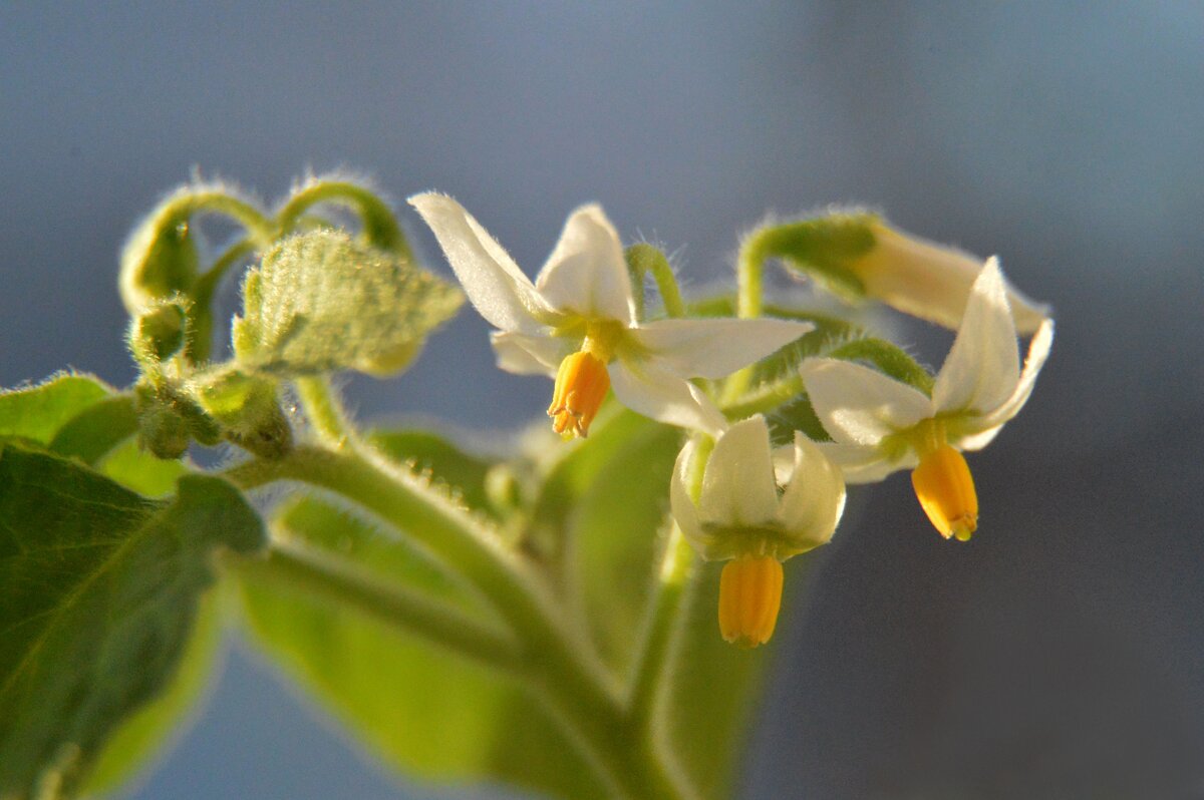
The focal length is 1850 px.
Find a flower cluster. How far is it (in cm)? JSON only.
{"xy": [736, 444], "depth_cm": 4.9}
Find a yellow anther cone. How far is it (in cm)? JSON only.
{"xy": [946, 492], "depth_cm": 5.1}
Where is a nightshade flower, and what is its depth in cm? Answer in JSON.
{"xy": [594, 323], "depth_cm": 5.1}
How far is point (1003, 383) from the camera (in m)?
0.050
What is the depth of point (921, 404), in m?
0.051
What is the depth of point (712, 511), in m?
0.050
